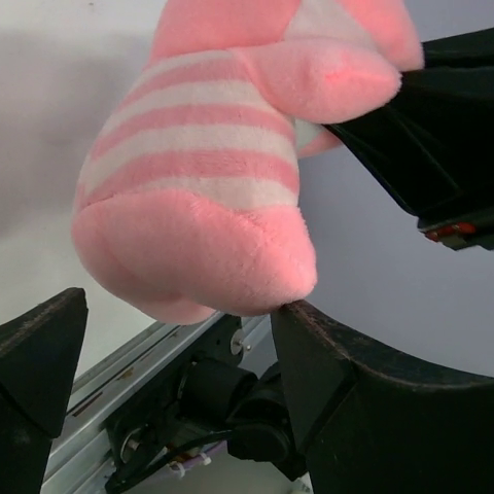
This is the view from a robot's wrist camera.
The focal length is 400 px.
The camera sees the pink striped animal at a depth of 11.4 cm.
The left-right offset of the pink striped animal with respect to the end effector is 0.5 cm to the right.
